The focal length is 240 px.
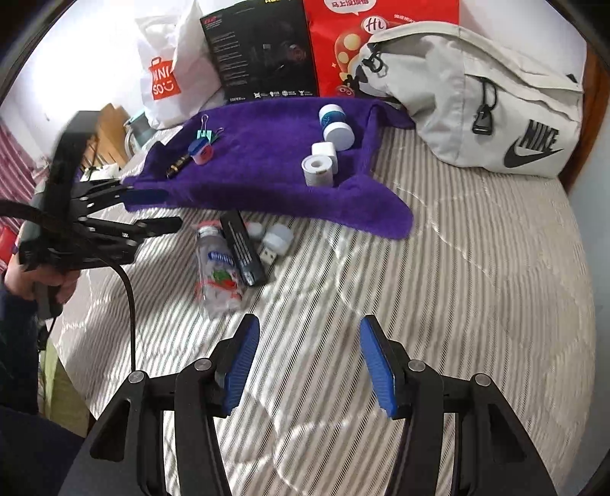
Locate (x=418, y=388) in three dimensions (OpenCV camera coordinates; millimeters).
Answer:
(36, 43, 64)

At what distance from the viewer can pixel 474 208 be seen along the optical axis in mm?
207

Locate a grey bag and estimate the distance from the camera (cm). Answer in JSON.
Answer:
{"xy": [477, 95], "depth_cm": 15.0}

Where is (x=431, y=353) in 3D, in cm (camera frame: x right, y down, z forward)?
(9.2, 7.1, 15.1)

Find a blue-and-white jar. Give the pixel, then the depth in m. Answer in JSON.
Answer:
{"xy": [336, 124], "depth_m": 0.242}

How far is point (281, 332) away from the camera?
0.177m

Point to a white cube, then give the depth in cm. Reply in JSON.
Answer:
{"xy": [324, 151], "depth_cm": 23.0}

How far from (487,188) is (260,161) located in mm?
291

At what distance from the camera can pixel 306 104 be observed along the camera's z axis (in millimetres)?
304

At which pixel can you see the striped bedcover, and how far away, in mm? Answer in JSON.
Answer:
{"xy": [477, 267], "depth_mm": 176}

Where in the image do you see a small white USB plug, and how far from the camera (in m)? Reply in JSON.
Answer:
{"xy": [276, 242], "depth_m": 0.197}

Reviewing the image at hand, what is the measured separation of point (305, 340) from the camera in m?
0.171

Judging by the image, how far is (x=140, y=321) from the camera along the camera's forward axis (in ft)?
0.652

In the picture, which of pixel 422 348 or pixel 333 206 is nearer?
pixel 422 348

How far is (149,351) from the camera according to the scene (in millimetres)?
180

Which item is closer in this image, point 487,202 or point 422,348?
point 422,348

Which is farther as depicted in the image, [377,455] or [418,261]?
[418,261]

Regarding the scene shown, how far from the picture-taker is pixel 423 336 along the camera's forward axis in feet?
0.520

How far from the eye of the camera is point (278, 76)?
0.337m

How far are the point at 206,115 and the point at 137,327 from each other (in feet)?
1.232

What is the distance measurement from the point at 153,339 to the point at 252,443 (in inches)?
5.40

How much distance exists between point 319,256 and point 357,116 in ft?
0.742
